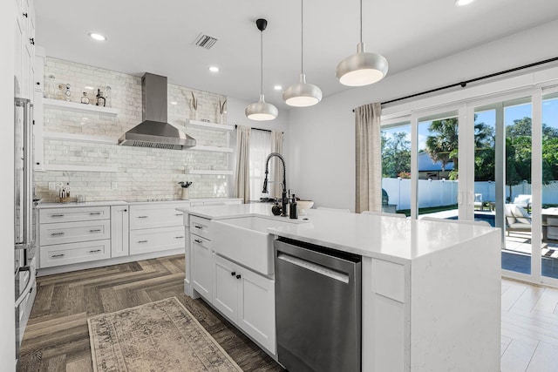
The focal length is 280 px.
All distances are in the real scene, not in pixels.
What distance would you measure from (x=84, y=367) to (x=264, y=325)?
3.86ft

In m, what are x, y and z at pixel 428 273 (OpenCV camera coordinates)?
(0.59, 0.35, 1.12)

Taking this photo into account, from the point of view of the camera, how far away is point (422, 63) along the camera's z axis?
402cm

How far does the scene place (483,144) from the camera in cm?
365

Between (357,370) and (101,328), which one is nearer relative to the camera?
(357,370)

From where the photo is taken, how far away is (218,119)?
5613 mm

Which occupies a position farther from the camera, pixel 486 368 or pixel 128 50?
pixel 128 50

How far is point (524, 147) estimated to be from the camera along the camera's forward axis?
3.33 metres

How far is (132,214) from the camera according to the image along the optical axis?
410cm

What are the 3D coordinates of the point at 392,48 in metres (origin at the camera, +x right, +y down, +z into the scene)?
(1.45, -1.76, 3.60)

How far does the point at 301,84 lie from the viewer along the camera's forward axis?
231 centimetres

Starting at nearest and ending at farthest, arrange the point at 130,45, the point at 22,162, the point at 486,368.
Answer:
the point at 486,368 < the point at 22,162 < the point at 130,45

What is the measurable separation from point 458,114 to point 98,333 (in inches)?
184

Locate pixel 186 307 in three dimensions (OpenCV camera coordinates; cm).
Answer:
(-86, 113, 262)

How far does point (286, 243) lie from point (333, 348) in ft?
1.85

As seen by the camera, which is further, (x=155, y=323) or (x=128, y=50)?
(x=128, y=50)

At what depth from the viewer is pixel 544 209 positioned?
3213mm

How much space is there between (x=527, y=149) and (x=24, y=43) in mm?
5102

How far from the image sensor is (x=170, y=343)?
6.70 ft

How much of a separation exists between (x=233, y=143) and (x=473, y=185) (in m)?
4.20

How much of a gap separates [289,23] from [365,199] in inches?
114

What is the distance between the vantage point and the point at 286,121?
261 inches

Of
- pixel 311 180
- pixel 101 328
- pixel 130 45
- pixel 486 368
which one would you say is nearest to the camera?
pixel 486 368
